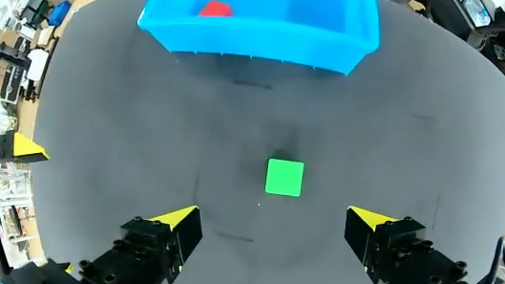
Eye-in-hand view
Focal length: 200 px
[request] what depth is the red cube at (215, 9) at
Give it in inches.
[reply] It's about 7.0 inches away.
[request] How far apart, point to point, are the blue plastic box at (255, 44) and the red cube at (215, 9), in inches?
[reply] The distance is about 2.7 inches.
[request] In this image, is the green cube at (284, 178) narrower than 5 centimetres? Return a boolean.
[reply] True
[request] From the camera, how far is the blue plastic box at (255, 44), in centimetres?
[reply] The depth is 17.7 centimetres.
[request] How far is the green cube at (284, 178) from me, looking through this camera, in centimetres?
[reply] About 16.4 centimetres from the camera.
